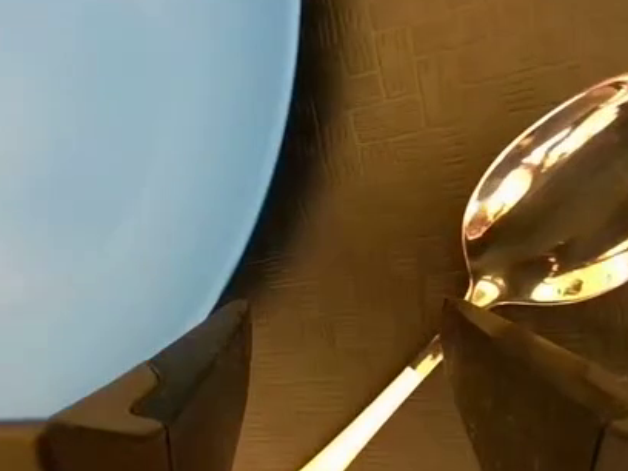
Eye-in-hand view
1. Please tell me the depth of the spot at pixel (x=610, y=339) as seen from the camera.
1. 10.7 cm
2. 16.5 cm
1.
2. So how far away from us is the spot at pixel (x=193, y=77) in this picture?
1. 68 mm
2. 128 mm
2.
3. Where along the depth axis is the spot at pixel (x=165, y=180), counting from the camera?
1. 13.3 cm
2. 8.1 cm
1.
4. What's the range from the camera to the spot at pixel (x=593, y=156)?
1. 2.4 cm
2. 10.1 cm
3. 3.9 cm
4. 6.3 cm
2.
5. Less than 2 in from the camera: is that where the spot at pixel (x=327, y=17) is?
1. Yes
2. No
2.
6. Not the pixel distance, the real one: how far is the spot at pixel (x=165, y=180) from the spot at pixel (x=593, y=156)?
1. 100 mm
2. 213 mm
1.
